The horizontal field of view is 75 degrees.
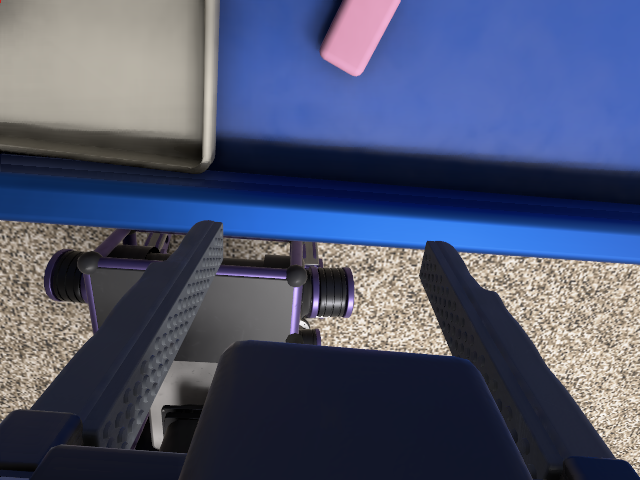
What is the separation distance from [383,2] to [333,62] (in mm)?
40

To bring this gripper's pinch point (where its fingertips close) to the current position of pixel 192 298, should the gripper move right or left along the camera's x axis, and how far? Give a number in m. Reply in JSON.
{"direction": "left", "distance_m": 0.041}

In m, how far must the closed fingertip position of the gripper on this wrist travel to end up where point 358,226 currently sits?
0.082

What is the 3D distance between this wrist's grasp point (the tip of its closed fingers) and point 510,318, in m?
0.075

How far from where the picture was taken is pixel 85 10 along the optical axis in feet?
0.754

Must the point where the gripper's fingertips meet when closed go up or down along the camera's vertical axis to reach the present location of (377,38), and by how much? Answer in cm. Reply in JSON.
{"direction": "up", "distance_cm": 11.6}

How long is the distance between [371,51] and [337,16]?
0.026m

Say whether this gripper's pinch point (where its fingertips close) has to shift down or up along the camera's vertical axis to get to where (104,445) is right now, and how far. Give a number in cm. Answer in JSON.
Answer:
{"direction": "down", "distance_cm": 3.4}

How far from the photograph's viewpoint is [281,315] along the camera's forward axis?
2.121 feet

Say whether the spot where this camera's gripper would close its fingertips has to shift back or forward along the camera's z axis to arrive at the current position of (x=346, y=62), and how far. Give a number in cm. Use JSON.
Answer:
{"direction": "forward", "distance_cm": 6.5}

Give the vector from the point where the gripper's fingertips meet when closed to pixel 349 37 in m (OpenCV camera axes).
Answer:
(0.015, -0.116, 0.060)

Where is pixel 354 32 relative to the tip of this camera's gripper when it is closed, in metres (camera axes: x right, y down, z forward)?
(0.017, -0.118, 0.059)

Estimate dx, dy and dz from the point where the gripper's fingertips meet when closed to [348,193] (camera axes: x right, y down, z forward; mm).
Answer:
(16, -33, 87)

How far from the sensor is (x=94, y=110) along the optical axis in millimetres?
252

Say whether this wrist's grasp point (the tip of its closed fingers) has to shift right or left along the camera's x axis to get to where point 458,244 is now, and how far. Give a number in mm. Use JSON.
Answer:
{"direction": "right", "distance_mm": 84}

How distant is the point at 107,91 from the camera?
24.8 cm

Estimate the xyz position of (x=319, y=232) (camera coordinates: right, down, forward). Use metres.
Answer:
(0.000, -0.004, 0.248)

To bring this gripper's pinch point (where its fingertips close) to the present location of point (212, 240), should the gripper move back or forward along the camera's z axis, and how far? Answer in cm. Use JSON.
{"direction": "back", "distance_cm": 2.0}

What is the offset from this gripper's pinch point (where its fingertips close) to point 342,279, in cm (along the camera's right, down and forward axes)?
(3.7, 6.4, 54.6)

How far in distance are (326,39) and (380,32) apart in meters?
0.030
